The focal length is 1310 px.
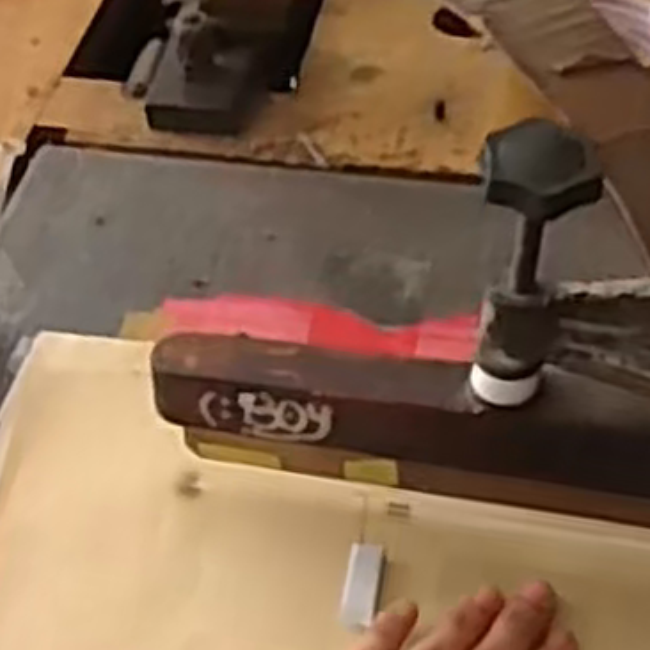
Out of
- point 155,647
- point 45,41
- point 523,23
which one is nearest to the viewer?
point 155,647

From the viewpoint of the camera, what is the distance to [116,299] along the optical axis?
0.599 meters

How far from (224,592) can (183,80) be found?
31.3 cm

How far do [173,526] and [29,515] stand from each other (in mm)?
58

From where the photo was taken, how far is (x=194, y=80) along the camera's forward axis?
0.691 metres

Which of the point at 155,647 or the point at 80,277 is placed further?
the point at 80,277

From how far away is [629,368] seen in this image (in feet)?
1.358

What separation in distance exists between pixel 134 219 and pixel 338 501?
0.204 m

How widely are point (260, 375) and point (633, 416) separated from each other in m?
0.129

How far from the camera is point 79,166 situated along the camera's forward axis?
0.668 metres

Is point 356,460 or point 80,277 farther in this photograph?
point 80,277

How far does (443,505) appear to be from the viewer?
0.509m

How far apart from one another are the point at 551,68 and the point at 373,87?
222 millimetres

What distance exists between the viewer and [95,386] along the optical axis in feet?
1.826

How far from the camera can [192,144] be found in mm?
683

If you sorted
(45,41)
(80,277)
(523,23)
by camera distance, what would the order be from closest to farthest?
(523,23), (80,277), (45,41)

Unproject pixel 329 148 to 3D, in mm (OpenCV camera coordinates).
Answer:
(2, -90, 677)

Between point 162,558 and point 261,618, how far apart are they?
4.6 centimetres

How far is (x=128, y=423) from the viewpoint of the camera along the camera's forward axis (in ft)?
1.768

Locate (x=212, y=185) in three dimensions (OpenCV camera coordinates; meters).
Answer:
(-0.056, -0.069, 0.653)

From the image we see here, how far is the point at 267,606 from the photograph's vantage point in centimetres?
47.4

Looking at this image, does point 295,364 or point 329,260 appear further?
point 329,260

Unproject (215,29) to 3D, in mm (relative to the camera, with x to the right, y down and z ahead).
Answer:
(-57, -154, 689)
